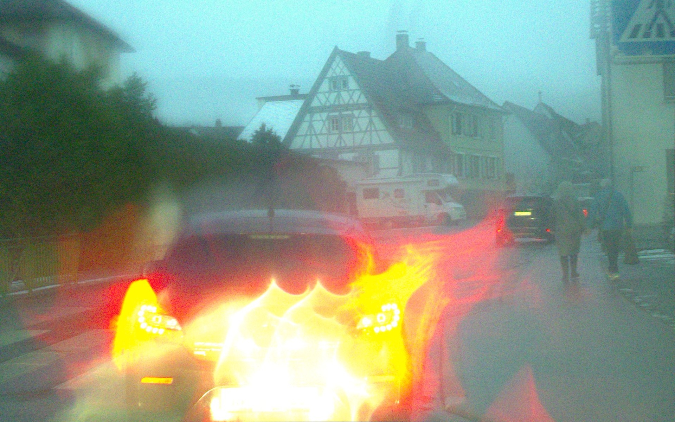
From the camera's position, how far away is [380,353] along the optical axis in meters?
6.30

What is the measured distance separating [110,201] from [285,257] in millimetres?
20010

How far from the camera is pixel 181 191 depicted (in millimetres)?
29889

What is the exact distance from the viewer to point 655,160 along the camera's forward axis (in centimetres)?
3348

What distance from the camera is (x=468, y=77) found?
9.10 m

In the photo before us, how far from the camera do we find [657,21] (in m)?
8.87

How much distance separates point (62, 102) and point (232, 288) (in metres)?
20.2

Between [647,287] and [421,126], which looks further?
[421,126]

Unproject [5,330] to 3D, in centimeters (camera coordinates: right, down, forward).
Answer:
(-408, 151, 1491)

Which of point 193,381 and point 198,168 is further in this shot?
point 198,168

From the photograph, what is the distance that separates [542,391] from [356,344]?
3.39m

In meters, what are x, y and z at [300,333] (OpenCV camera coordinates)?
(-0.18, 0.66, 6.26)

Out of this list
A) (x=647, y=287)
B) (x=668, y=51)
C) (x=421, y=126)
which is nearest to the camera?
(x=668, y=51)

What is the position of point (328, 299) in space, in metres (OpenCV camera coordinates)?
(-0.04, 0.48, 6.31)

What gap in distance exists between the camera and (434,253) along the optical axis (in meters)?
6.39

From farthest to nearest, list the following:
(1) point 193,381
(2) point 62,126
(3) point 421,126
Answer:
1. (3) point 421,126
2. (2) point 62,126
3. (1) point 193,381

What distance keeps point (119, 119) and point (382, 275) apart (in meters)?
20.5

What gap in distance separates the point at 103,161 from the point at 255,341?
66.4 ft

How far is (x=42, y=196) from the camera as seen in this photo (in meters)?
25.0

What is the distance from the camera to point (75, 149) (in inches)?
1005

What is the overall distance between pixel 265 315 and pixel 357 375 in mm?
566

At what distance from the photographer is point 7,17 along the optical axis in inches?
2054
